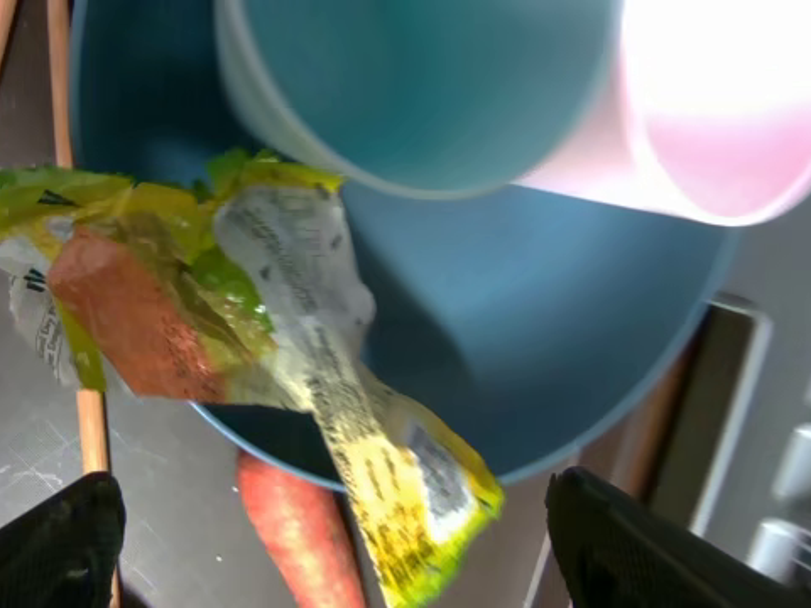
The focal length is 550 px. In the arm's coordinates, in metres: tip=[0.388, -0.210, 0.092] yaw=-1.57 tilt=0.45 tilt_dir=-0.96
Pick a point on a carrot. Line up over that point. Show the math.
Carrot: pixel (289, 505)
Spot straight below the gripper: (259, 394)
Gap right in the picture ≈ 0.013 m
Gap up in the picture ≈ -0.046 m
Picture right, in the arm's axes = (cos(yaw), sin(yaw)) = (cos(-1.57), sin(-1.57)) = (0.001, -1.000)
Picture up, in the arm's axes = (-sin(yaw), cos(yaw)) = (1.000, 0.001)
Move = gap right * picture right + gap up * picture up = 0.013 * (0.001, -1.000) + (-0.046) * (1.000, 0.001) = (-0.046, -0.013) m
New position = tip + move = (0.388, -0.210) + (-0.046, -0.013) = (0.342, -0.223) m
Length of the move = sqrt((-0.046)^2 + (-0.013)^2) = 0.048 m
Lined up already (within 0.02 m)? 0.048 >= 0.02, so no
